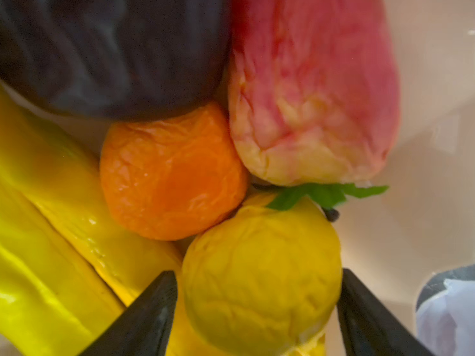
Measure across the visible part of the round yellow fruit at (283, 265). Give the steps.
Actual size ≈ 5.7 cm
Edge pixels: (197, 332), (333, 228)
Size in pixels = √((333 - 197)² + (332 - 228)²) = 171 px
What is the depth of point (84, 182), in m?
0.08
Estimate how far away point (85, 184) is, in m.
0.08
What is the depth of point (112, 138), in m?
0.07
